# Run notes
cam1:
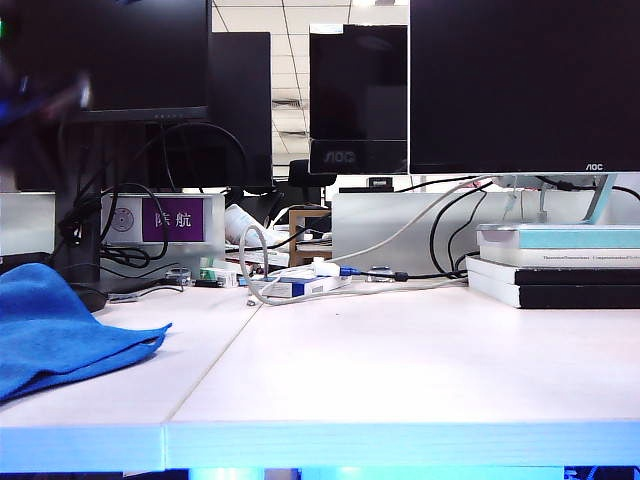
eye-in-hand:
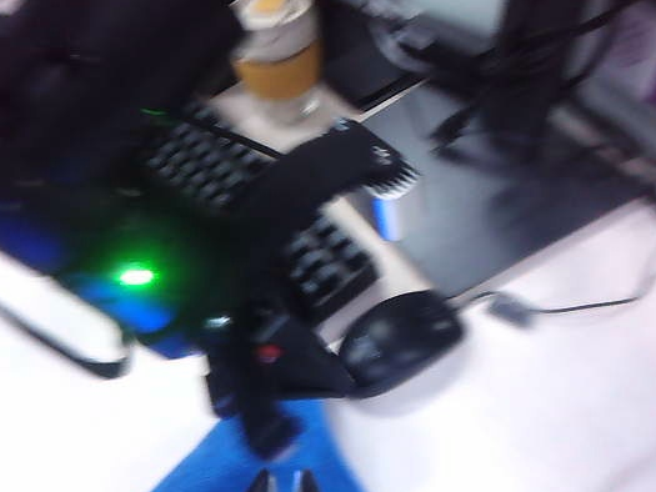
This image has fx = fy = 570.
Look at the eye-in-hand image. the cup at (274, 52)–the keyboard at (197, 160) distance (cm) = 12.8
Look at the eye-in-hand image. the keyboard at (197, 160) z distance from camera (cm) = 56.3
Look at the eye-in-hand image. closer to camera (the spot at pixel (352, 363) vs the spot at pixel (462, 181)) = spot at pixel (352, 363)
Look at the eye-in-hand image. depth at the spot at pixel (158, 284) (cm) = 20.7
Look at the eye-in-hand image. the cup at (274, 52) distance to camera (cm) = 54.2
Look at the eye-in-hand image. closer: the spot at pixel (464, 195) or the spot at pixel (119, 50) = spot at pixel (119, 50)
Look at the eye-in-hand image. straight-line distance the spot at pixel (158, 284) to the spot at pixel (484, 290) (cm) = 33.1
